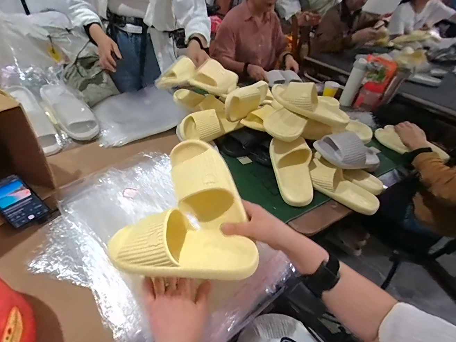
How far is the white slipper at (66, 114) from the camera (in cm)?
83.2
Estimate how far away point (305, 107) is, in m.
0.691
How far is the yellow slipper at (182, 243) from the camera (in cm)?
41.2
